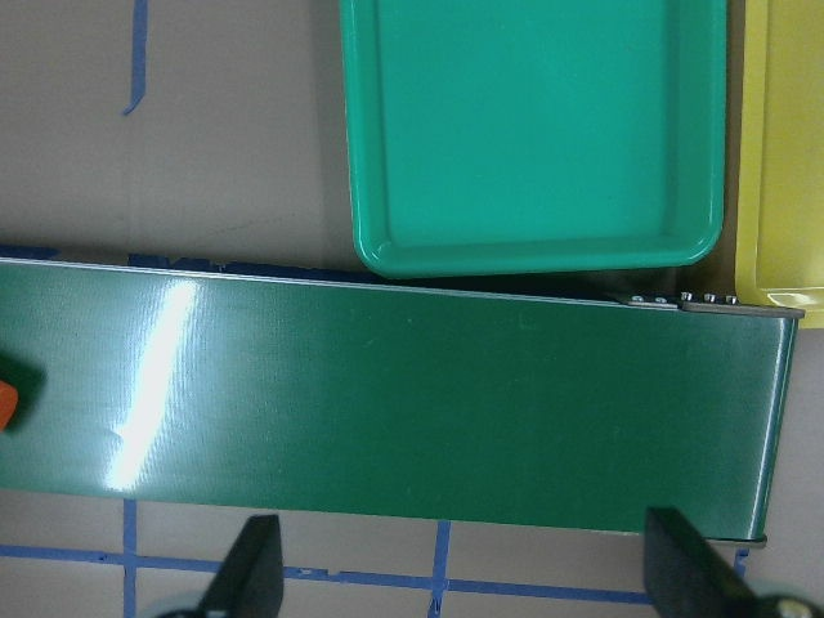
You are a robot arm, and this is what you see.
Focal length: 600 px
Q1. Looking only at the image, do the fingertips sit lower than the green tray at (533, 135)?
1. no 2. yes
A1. 2. yes

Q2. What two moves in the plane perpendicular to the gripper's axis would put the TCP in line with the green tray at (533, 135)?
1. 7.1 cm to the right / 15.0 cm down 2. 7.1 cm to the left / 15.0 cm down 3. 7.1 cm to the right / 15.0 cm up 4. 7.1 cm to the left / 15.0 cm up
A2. 3. 7.1 cm to the right / 15.0 cm up

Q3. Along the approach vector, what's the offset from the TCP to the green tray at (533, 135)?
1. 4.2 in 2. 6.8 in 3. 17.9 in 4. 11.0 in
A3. 4. 11.0 in

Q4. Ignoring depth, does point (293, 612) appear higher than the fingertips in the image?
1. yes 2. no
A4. 2. no

